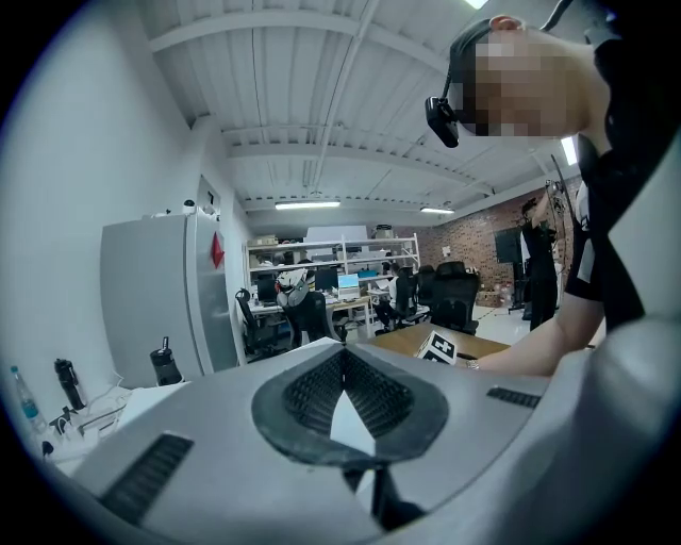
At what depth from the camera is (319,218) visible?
145.02 inches

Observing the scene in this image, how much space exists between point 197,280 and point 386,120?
233.3 centimetres

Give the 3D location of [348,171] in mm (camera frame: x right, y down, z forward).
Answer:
(126, -1656, 2568)

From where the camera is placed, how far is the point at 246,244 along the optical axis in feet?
9.21

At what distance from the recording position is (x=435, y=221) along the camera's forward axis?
456.1 cm

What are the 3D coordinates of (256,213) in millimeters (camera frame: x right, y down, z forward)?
(-1924, -1222, 3341)

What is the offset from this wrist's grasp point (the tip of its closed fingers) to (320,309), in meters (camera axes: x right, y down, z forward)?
(-0.196, 0.337, 1.334)

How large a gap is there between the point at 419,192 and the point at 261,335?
4.19m

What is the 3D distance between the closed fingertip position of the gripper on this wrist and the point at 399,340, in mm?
974

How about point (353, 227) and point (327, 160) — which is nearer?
point (327, 160)

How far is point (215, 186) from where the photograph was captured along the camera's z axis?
1311 millimetres

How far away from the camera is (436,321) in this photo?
1.51 metres

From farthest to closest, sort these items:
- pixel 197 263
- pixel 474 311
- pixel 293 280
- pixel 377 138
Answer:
pixel 474 311 > pixel 377 138 > pixel 293 280 > pixel 197 263

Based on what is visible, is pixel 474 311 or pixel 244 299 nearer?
pixel 244 299

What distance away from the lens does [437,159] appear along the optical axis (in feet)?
7.12

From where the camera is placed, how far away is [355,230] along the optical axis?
13.534ft

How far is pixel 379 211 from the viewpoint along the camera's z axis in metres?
4.08

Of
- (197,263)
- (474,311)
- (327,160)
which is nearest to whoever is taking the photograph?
(197,263)

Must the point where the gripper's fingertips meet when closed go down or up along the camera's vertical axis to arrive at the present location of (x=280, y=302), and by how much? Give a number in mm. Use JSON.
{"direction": "down", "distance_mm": 260}

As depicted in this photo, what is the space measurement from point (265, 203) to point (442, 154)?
3.44 meters

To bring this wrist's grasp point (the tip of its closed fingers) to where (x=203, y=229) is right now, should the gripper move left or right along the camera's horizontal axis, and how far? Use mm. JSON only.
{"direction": "left", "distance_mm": 621}

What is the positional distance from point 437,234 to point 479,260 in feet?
5.20

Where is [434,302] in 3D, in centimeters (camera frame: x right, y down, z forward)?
(99.5, 38.5, 155.5)

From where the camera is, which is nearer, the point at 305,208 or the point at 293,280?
the point at 293,280

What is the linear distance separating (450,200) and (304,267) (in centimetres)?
415.5

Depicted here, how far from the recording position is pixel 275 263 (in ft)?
11.49

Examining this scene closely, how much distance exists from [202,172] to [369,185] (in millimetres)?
2854
